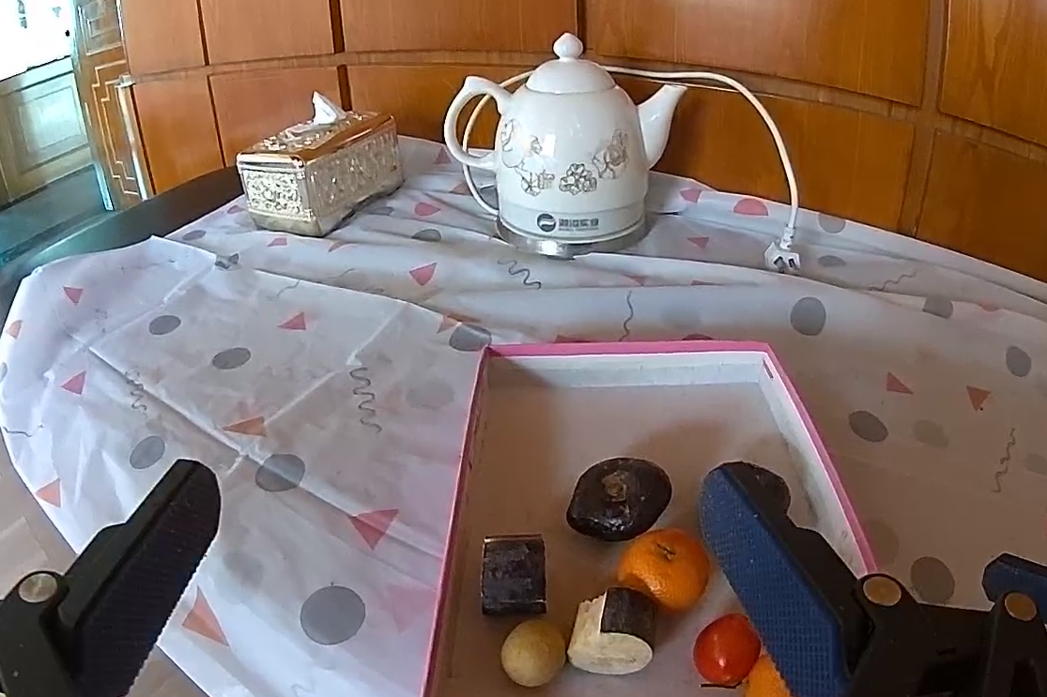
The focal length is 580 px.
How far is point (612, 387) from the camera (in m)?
0.349
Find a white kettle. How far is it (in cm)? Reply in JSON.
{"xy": [575, 155], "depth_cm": 47.9}
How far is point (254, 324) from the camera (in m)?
0.462
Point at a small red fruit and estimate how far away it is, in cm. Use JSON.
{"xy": [726, 650], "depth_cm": 16.9}
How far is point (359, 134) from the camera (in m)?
0.628
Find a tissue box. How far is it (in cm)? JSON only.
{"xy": [309, 176], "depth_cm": 58.0}
